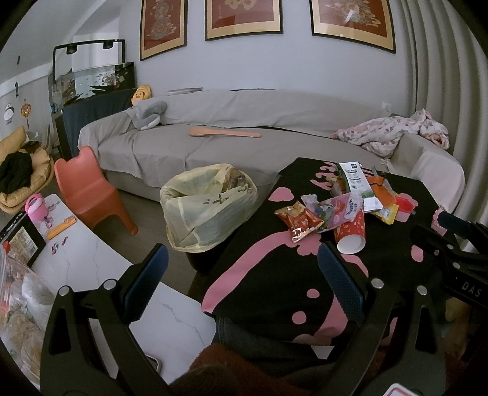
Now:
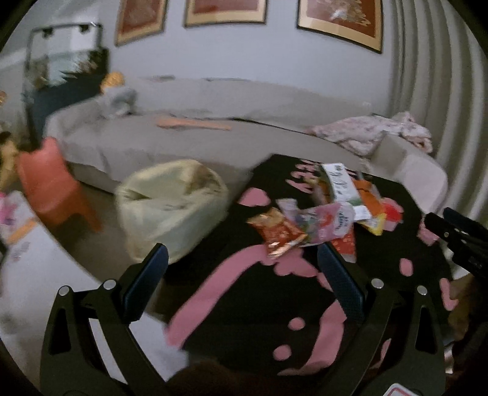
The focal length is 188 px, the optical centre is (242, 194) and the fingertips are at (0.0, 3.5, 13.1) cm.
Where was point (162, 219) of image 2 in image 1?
[201, 211]
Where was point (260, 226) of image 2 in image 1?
[285, 215]
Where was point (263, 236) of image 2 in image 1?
[287, 223]
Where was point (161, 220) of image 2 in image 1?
[200, 212]
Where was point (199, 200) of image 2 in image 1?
[233, 196]
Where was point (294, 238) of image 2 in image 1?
[314, 225]
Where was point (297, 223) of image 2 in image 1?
[316, 213]
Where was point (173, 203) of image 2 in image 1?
[210, 199]
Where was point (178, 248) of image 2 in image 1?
[215, 236]
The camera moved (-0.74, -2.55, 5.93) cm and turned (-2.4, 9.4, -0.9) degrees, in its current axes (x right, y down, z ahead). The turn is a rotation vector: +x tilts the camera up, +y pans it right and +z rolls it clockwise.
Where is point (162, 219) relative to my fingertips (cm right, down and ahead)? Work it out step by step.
Same point in image 1: (201, 211)
Lens distortion: too large to triangulate
Depth by eye: about 29.7 cm
Right of the camera: about -13.5 cm
Down from the camera: about 4.2 cm
From the fingertips = (right, down, depth) - fingertips = (-13.5, 4.2, 29.7) - (0.0, 3.5, 13.1) = (-13.5, 0.7, 16.6) cm
Between the fingers? no
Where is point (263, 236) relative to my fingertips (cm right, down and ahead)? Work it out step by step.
Same point in image 1: (287, 223)
Lens distortion: small
Corrected for the turn = (287, 223) rotated by (2.4, -9.4, 0.9) degrees = (255, 215)
Shift in y = 215 - 236 = -21 px
Pixels from centre = 215 - 194 = 21 px
Depth = (focal length * move down - pixels from centre * move ahead) / shift = (188 * (-2.55) - 21 * 5.93) / (-21) = (-479.4 - 124.53) / (-21) = -603.93 / (-21) = 28.8 cm
Right of the camera = (x - centre x) * depth / focal length = (263 - 242) * 28.8 / 188 = 3.2 cm
Down from the camera = (y - centre y) * depth / focal length = (236 - 194) * 28.8 / 188 = 6.4 cm
From the fingertips = (right, down, depth) - fingertips = (3.2, 6.4, 28.8) - (0.0, 3.5, 13.1) = (3.2, 2.9, 15.7) cm
Between the fingers? no
